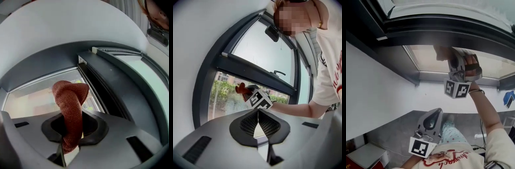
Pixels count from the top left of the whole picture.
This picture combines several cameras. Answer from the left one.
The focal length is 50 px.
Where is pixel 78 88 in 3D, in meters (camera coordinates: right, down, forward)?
(-0.010, 0.007, 0.095)

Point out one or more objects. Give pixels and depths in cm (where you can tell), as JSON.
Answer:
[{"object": "cloth", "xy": [69, 102], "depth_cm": 7.5}, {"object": "glass", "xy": [27, 100]}, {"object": "crossbar", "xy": [113, 82], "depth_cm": 10.3}]

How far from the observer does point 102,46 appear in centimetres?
22.1

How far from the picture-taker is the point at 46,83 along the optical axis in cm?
21.1

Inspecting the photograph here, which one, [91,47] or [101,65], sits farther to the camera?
[91,47]

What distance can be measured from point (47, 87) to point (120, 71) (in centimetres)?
29.1

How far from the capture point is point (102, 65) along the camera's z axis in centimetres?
13.4

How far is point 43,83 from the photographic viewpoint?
20.8cm

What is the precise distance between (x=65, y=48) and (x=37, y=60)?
13.4cm

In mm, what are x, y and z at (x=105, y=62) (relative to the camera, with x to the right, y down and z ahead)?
(66, -68, 147)

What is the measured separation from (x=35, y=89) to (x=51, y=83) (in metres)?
0.101

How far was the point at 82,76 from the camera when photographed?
22.6 centimetres

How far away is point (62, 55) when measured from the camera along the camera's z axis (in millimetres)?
185

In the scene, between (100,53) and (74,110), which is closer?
(74,110)

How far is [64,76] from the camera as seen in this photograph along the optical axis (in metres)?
0.238

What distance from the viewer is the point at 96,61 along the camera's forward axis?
0.486ft

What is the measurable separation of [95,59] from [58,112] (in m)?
0.175

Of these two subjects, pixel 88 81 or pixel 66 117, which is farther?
pixel 88 81
